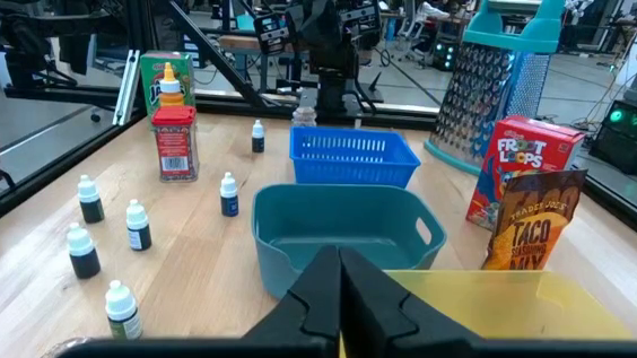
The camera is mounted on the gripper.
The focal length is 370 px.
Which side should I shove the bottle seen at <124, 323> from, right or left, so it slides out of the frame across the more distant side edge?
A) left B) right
A)
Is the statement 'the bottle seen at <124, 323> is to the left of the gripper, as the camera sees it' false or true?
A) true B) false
A)
